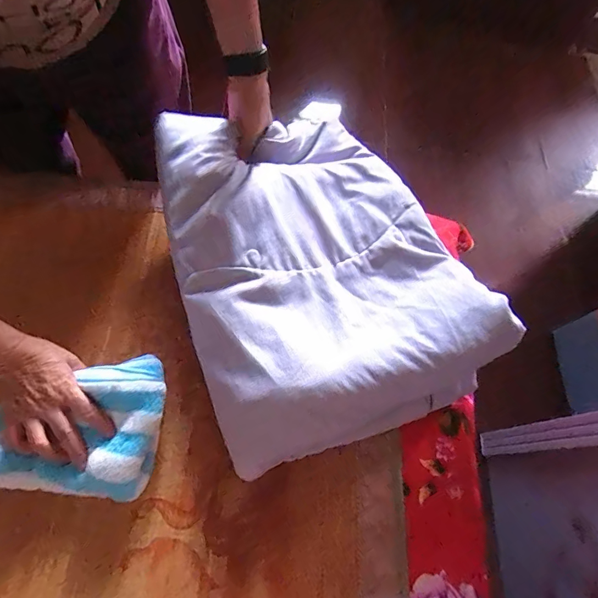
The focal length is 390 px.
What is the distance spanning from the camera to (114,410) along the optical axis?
45.2cm

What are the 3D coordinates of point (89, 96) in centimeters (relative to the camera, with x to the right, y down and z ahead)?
(-33.1, -32.1, 61.9)

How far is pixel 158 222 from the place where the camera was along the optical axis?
1.968 ft

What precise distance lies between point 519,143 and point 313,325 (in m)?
1.379

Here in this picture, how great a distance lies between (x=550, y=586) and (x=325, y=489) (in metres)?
0.566

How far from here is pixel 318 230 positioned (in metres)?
0.503

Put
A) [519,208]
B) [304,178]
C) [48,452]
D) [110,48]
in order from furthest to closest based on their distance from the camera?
[519,208], [110,48], [304,178], [48,452]

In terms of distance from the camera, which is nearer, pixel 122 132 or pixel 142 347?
pixel 142 347

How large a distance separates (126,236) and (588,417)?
2.728 ft

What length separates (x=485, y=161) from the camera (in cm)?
146.2

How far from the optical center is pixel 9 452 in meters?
0.425

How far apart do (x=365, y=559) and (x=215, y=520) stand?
17.4 centimetres

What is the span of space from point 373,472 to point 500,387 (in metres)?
1.073

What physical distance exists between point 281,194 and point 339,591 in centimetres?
46.6

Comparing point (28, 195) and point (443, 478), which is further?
point (28, 195)

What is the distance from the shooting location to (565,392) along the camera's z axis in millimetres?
1106

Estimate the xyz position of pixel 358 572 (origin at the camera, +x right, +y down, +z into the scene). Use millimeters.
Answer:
(66, 301, 429)

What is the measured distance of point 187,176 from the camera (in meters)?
0.509

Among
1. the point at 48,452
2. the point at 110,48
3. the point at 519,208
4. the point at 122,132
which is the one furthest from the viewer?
the point at 519,208

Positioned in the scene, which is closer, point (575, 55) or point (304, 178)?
point (304, 178)

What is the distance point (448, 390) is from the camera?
0.466 m

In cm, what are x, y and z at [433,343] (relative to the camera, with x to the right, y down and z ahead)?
(14.5, 4.8, 42.1)

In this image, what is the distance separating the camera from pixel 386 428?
0.471 meters
